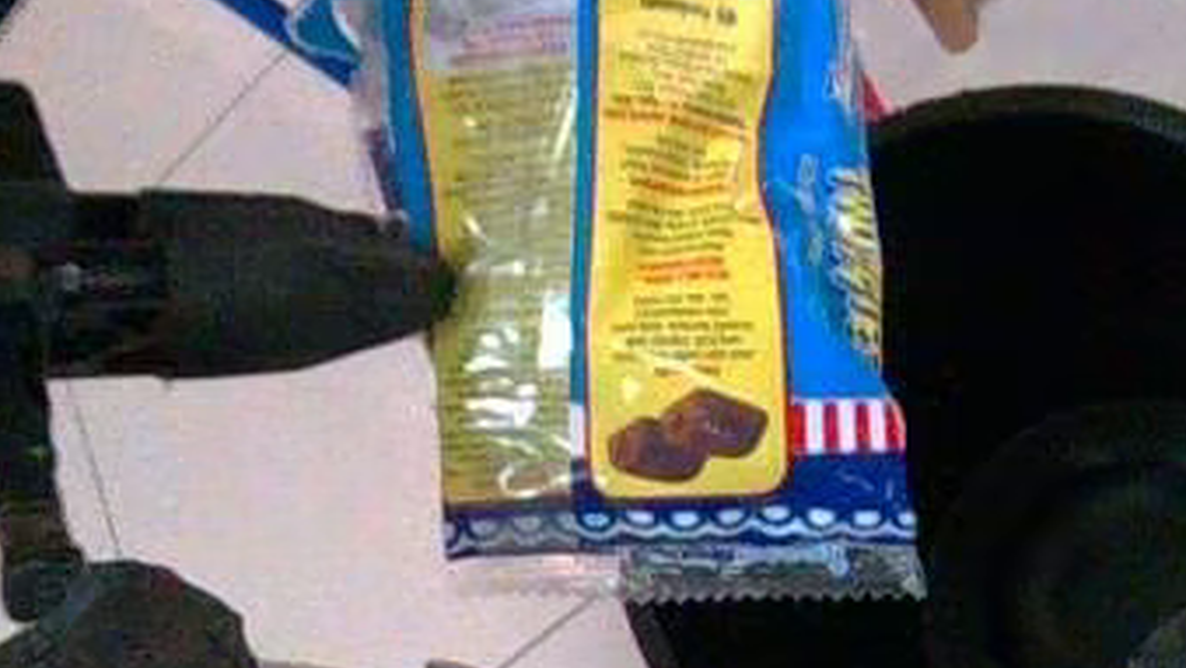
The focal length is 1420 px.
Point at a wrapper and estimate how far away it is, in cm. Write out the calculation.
Pixel: (645, 204)
Endpoints: (420, 243), (873, 196)
Span in pixels = √((873 − 420)² + (243 − 196)²) = 455 px
Real span ≈ 9.0 cm
Distance = focal length × real span / span in pixels = 1420 × 9.0 / 455 = 28.1 cm
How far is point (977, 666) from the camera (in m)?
0.686
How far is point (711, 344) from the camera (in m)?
0.273
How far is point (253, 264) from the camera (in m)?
0.253
